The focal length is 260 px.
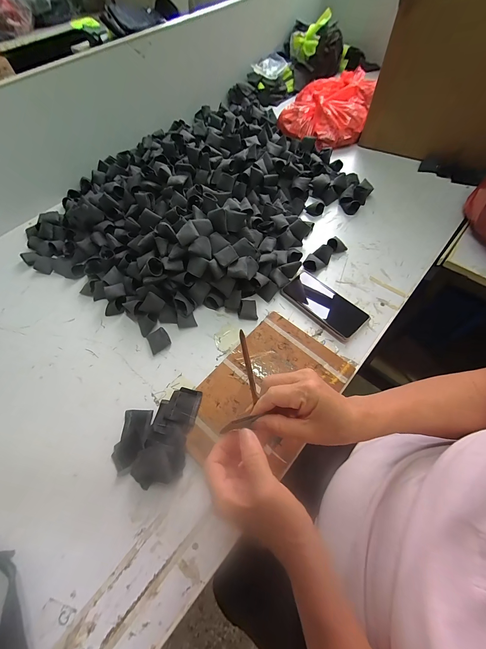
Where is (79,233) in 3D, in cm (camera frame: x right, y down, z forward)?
(-39.1, -21.7, 62.3)

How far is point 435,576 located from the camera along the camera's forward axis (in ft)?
0.63

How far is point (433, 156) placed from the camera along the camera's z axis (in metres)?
0.73

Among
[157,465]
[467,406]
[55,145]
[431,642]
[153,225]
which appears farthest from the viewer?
[55,145]

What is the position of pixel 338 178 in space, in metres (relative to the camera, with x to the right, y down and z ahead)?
(0.235, -0.359, 0.642)

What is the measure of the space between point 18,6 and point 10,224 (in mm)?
1678

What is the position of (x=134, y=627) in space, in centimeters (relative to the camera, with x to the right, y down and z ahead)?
(-12.7, 35.5, 30.6)

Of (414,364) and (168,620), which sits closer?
(168,620)

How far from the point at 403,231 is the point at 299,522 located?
25.22 inches

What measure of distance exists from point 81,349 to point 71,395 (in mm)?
89

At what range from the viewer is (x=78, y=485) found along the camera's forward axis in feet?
1.25

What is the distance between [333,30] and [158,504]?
1.39 meters

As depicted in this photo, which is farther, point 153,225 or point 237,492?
point 153,225

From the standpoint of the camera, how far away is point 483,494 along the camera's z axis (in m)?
0.20

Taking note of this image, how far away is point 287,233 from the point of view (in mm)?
566

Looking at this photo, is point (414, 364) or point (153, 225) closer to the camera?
point (153, 225)

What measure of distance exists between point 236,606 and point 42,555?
36.2cm

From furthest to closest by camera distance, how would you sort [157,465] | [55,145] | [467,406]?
1. [55,145]
2. [157,465]
3. [467,406]

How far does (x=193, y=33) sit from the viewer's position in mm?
775

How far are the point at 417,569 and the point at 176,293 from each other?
475 millimetres

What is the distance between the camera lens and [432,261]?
1.819 feet

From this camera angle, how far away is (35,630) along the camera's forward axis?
1.010 ft

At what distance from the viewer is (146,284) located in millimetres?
483
